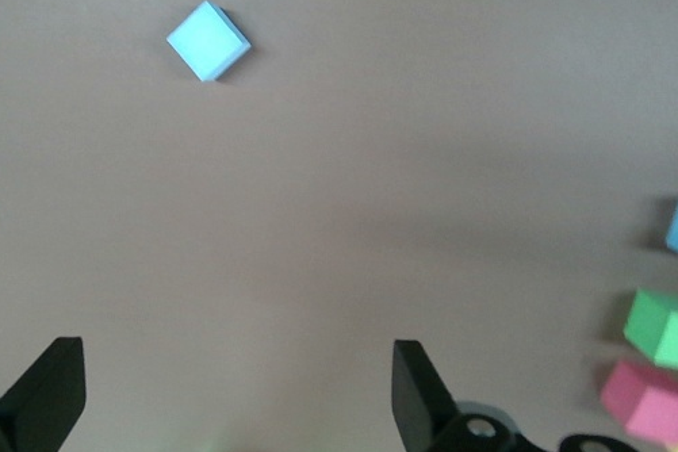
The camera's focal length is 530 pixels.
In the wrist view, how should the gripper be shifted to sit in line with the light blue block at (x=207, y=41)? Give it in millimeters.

58 millimetres to the left and 166 millimetres up.

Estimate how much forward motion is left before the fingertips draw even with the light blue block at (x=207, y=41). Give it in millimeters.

Approx. 411 millimetres.

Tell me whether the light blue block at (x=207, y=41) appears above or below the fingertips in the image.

Above.

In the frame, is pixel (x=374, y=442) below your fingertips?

Yes.

